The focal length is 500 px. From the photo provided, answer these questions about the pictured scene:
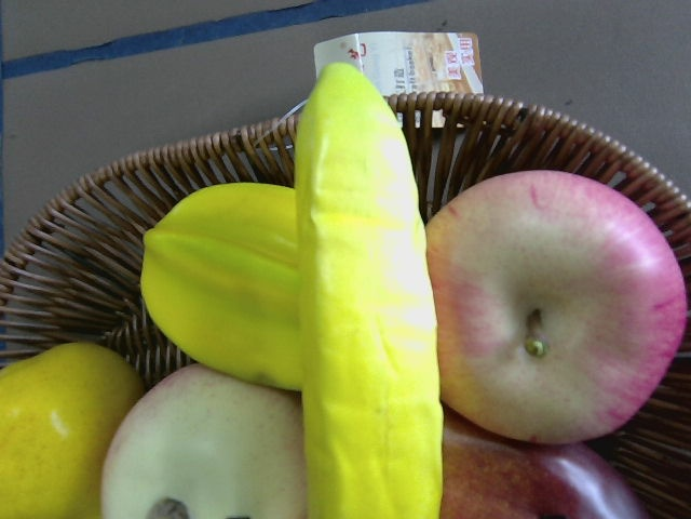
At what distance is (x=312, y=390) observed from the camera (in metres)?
0.124

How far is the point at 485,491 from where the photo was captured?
15.5 centimetres

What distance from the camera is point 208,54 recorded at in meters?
0.249

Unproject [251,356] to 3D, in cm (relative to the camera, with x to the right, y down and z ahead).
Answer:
(-3.2, 3.3, 16.8)

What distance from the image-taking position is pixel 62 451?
169 mm

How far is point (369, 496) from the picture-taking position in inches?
4.71

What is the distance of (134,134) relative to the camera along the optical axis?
0.838 feet

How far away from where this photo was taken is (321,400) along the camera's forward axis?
12.2cm

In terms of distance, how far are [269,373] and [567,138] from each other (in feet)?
0.425

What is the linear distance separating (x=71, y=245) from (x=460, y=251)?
0.173 metres

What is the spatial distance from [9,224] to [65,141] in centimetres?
5.5

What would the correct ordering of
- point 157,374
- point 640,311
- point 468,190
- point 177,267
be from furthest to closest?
point 157,374 > point 177,267 > point 468,190 > point 640,311

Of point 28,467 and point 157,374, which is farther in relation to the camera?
point 157,374

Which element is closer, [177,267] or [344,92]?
[344,92]

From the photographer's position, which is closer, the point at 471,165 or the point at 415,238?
the point at 415,238

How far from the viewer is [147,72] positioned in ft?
0.838

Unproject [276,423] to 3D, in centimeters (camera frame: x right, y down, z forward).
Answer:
(-2.3, 5.4, 16.2)

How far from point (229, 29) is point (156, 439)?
19.2 cm

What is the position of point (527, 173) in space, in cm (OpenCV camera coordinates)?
(5.3, -2.5, 14.6)

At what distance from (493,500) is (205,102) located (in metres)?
0.213

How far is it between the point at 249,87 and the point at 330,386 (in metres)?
0.173

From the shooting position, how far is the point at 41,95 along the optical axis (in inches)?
10.57

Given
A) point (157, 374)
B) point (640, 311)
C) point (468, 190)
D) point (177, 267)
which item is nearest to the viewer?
point (640, 311)
